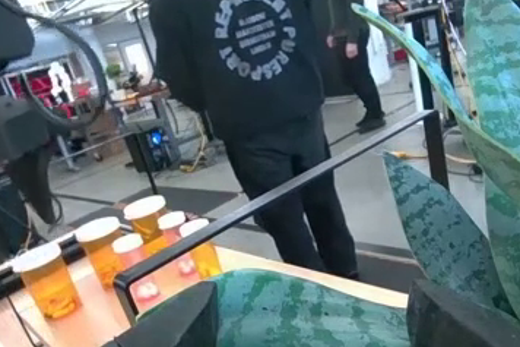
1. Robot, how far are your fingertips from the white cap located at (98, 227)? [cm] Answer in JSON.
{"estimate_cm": 44.4}
